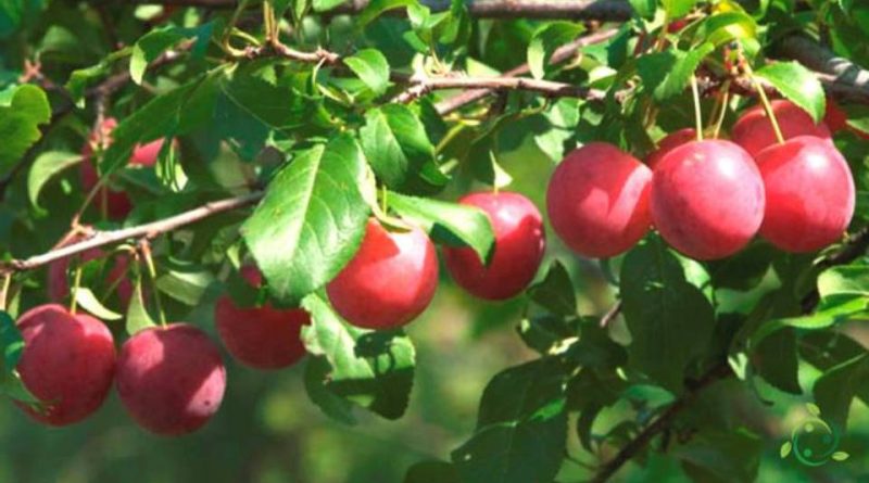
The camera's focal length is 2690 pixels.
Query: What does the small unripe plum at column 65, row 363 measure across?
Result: Around 2.8 cm, I'd say.
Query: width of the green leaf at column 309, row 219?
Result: Probably around 2.6 cm.
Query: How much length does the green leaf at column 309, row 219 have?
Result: Around 4.4 cm, longest side.
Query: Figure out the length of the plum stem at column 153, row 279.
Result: Best guess, 2.5 cm.
